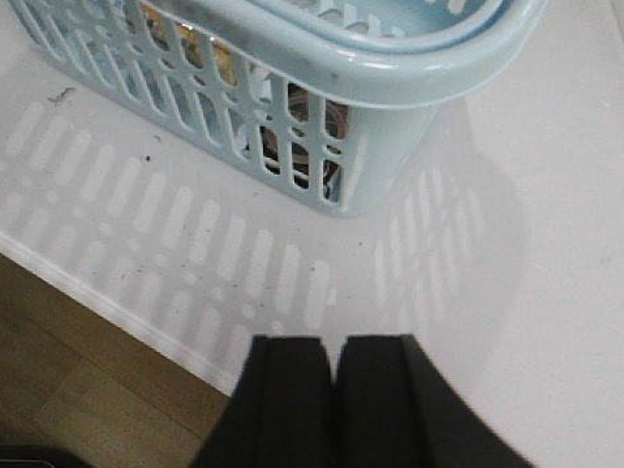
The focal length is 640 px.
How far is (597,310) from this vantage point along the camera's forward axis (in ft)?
1.232

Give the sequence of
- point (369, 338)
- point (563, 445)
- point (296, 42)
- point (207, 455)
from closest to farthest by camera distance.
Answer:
point (207, 455) < point (369, 338) < point (296, 42) < point (563, 445)

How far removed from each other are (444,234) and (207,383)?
0.165m

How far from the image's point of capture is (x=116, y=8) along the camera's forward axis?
0.303 metres

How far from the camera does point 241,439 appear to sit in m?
0.087

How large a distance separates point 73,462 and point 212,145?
85.3 centimetres

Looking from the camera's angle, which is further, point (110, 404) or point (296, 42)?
point (110, 404)

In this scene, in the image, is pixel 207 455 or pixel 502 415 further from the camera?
pixel 502 415

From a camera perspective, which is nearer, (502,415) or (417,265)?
(502,415)

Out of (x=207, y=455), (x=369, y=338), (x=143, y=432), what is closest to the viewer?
(x=207, y=455)

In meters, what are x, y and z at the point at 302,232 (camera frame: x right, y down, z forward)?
(-0.006, -0.001, 0.388)

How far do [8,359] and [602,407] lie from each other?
1.029 m

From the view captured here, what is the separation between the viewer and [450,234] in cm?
39.2

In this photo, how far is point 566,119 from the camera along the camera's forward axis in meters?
0.431

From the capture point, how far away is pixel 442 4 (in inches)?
16.83

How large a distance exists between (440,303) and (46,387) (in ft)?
3.026

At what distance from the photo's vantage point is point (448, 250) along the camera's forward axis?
38.8 centimetres

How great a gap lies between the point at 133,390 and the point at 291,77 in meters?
0.985

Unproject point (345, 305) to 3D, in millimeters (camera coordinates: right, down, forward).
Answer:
(20, 41, 371)

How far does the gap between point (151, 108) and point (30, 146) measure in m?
0.082

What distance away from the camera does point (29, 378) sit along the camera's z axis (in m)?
1.108

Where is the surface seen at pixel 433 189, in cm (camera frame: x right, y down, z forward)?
(7.7, -2.8, 40.5)

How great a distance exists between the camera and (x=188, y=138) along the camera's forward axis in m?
0.401
